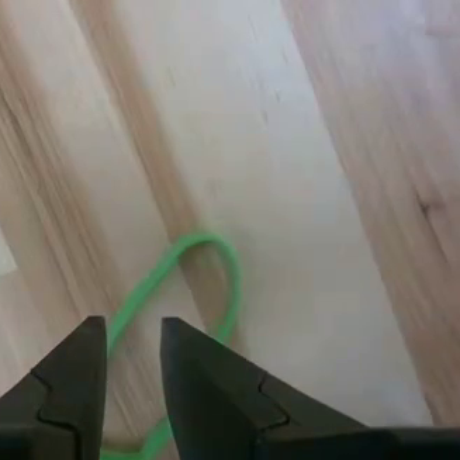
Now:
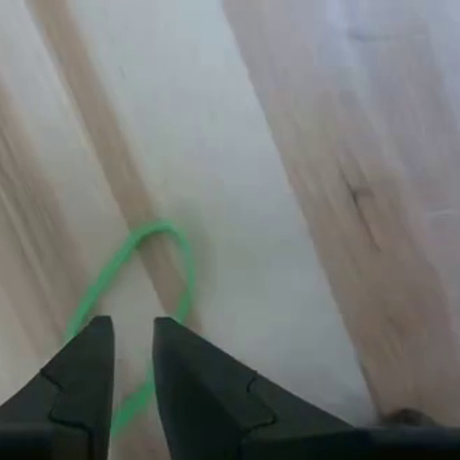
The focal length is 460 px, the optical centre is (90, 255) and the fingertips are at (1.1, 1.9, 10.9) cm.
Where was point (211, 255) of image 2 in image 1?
[261, 270]
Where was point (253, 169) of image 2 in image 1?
[311, 179]
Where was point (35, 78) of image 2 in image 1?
[76, 78]
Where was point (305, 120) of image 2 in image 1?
[371, 125]
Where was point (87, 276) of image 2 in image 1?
[124, 288]
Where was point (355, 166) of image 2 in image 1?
[425, 176]
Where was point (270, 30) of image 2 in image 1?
[334, 28]
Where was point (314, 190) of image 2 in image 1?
[378, 202]
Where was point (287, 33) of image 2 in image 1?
[352, 31]
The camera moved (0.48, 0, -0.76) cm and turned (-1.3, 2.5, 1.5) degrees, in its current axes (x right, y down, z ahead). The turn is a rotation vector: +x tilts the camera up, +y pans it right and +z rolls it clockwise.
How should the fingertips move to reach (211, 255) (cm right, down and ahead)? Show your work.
Same point in image 1: (261, 270)
Lens distortion: small
Corrected for the turn = (261, 270) rotated by (1.3, -2.5, -1.5) degrees = (239, 255)
Shift in x = 239 - 211 = 28 px
Pixels from centre = 239 - 90 = 149 px
Depth = (focal length · move right - pixels from centre · move ahead) / shift = (460 · 0.48 - 149 · (-0.76)) / 28 = (220.8 - (-113.24)) / 28 = 334.04 / 28 = 11.9 cm
Right of the camera = (x - centre x) · depth / focal length = (211 - 90) · 11.9 / 460 = 3.1 cm
Down from the camera = (y - centre y) · depth / focal length = (255 - 255) · 11.9 / 460 = 0.0 cm
Offset = (right, down, depth) - fingertips = (3.1, 0.0, 11.9) - (1.1, 1.9, 10.9) = (2.0, -1.9, 1.0) cm
Between the fingers? no
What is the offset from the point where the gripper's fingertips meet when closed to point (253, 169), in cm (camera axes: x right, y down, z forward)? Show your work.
Same point in image 1: (311, 179)
Lens distortion: small
Corrected for the turn = (311, 179) rotated by (1.3, -2.5, -1.5) degrees = (285, 164)
Shift in x = 285 - 253 = 32 px
Pixels from centre = 285 - 90 = 195 px
Depth = (focal length · move right - pixels from centre · move ahead) / shift = (460 · 0.48 - 195 · (-0.76)) / 32 = (220.8 - (-148.2)) / 32 = 369 / 32 = 11.5 cm
Right of the camera = (x - centre x) · depth / focal length = (253 - 90) · 11.5 / 460 = 4.1 cm
Down from the camera = (y - centre y) · depth / focal length = (169 - 255) · 11.5 / 460 = -2.1 cm
Offset = (right, down, depth) - fingertips = (4.1, -2.1, 11.5) - (1.1, 1.9, 10.9) = (3.0, -4.0, 0.6) cm
Between the fingers? no
